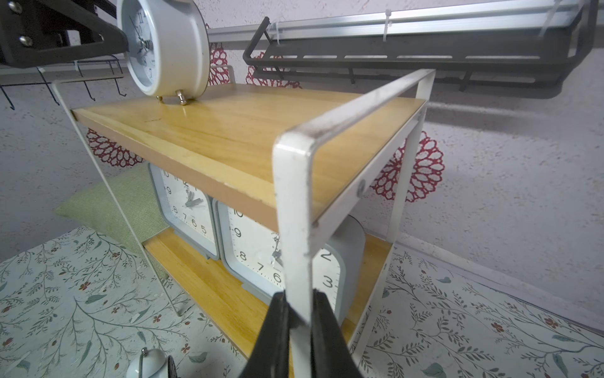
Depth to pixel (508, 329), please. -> approximately 34.5 cm
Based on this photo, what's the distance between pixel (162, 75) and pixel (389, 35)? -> approximately 35.5 cm
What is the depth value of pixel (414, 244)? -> approximately 51.4 cm
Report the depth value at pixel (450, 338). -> approximately 33.7 cm
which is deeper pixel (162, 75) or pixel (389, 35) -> pixel (389, 35)
